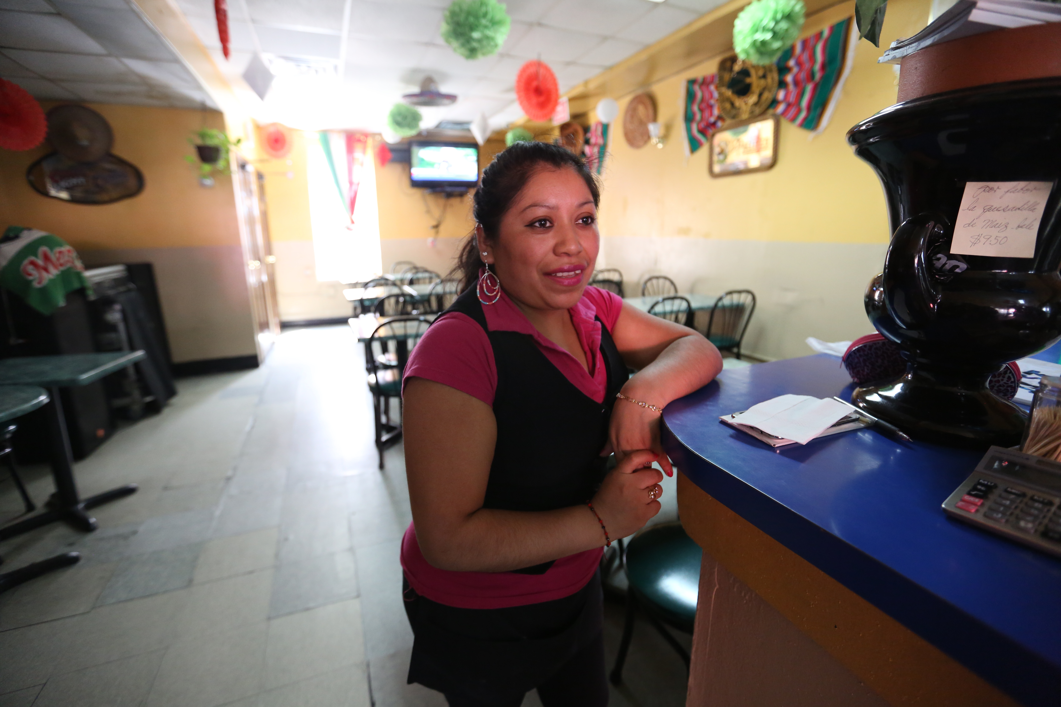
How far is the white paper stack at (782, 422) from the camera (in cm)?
62.5
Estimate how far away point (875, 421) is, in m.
0.612
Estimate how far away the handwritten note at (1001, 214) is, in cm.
51.5
